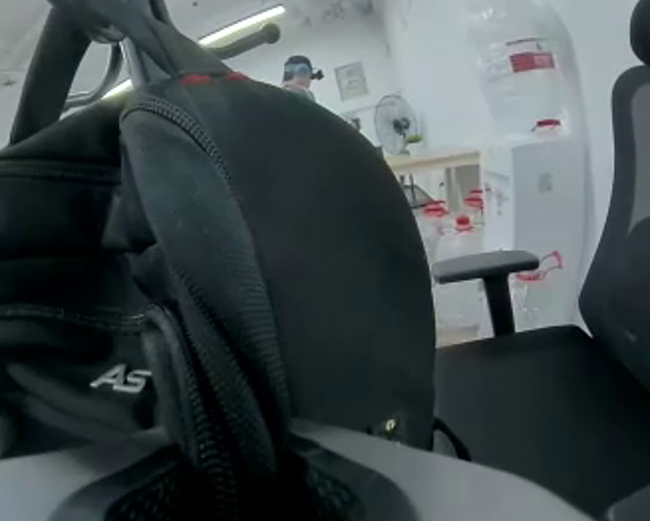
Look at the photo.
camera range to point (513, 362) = 0.589 m.
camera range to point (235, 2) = 3.162 m.
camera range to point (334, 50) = 4.107 m.
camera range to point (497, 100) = 0.945 m.
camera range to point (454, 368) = 0.608 m.
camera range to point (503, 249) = 1.057 m.
